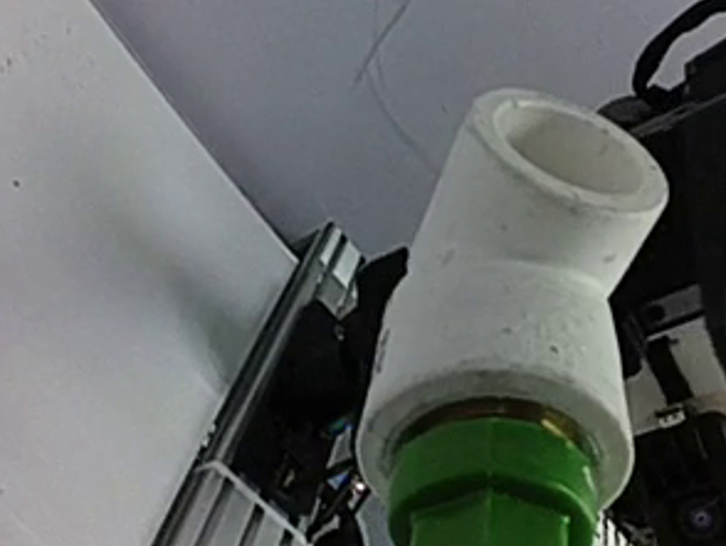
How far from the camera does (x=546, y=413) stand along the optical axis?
10.1 centimetres

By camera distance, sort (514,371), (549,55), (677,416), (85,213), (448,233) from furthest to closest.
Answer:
(549,55), (85,213), (677,416), (448,233), (514,371)

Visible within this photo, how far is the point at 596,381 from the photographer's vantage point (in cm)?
10.2

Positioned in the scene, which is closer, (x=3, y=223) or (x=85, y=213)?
(x=3, y=223)

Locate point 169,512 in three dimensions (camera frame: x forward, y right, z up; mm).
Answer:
(524, -127, -155)

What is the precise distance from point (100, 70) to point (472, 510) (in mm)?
632

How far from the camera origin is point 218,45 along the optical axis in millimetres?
701

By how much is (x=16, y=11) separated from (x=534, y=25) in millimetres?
411

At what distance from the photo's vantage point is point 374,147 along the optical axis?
0.727 m

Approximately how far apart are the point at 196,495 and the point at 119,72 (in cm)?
35.1

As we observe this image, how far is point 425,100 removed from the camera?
0.695m

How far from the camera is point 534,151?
0.128 meters

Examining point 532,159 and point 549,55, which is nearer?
point 532,159

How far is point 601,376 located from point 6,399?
43.4 cm

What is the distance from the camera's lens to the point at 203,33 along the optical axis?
2.286 feet

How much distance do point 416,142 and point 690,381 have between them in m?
0.495

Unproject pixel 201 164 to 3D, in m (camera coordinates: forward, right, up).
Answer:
(0.713, -0.140, 0.091)

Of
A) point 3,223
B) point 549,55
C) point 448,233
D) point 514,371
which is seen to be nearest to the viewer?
point 514,371

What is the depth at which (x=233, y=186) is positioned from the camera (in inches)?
29.15

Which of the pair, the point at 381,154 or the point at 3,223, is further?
the point at 381,154

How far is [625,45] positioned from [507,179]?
567 mm

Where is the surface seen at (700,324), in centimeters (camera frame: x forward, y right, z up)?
(24.3, 10.2, -1.7)

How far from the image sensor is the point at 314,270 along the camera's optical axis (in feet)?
2.464
